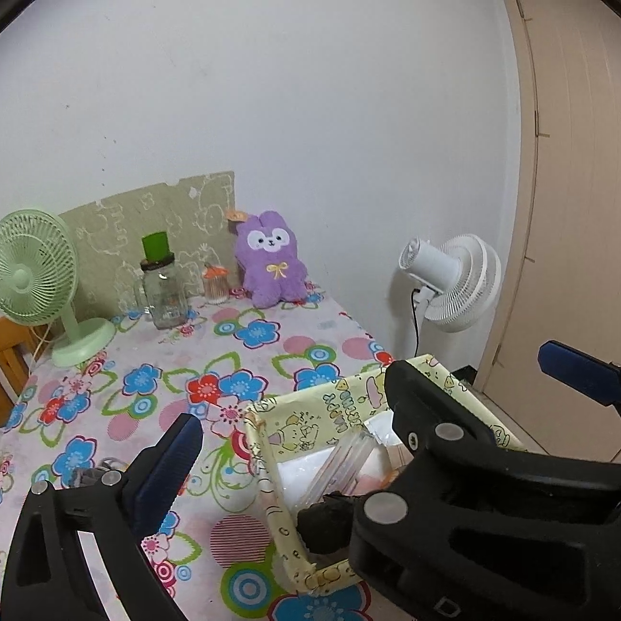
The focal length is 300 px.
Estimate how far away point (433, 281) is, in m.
0.720
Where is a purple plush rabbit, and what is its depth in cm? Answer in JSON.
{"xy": [272, 261], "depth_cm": 57.7}
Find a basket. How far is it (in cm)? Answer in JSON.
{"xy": [343, 406], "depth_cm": 26.9}
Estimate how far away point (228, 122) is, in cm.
49.6
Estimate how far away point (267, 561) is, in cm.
19.9
